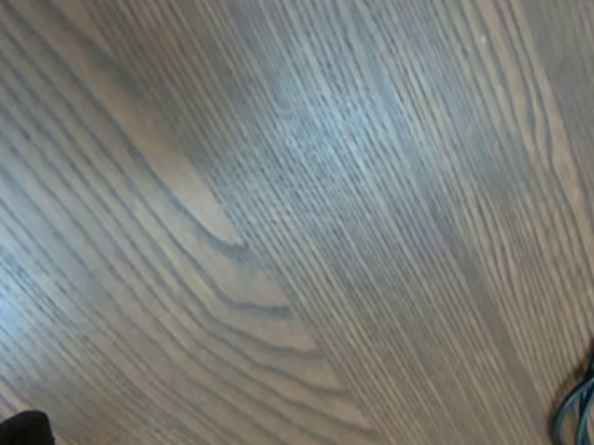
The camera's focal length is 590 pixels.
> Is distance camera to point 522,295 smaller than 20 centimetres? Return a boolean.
False
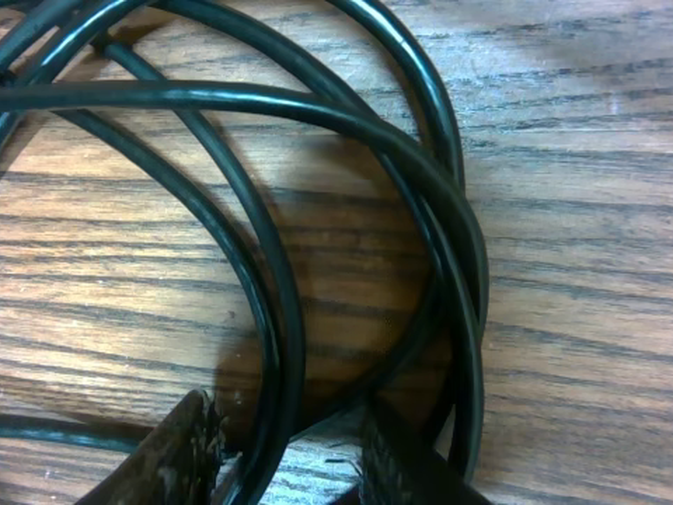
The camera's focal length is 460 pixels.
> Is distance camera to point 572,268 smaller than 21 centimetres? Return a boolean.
True
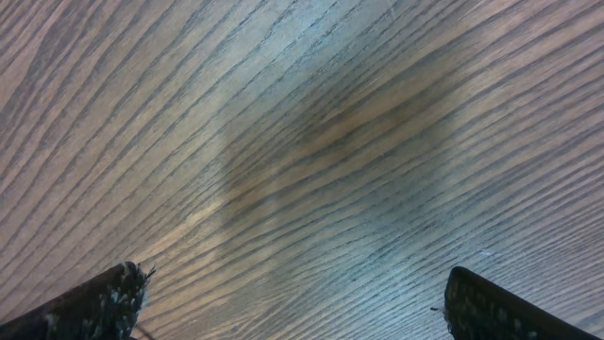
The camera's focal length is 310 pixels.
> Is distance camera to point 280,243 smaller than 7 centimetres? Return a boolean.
False
